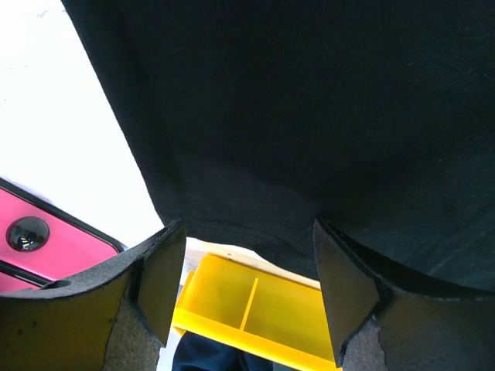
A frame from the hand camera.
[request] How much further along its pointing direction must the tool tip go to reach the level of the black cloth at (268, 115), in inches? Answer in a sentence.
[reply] Measured along the approach axis, the fingertips are short of the black cloth at (268, 115) by 0.3 inches.
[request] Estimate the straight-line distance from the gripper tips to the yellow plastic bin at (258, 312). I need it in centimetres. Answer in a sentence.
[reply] The distance from the fingertips to the yellow plastic bin at (258, 312) is 11.0 centimetres.
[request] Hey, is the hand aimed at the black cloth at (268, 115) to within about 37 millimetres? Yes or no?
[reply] No
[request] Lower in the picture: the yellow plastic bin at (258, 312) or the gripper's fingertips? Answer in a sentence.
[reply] In the picture, the yellow plastic bin at (258, 312) appears lower than the gripper's fingertips.
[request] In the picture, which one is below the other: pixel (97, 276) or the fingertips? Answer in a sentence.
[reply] Pixel (97, 276) appears below the fingertips in the picture.
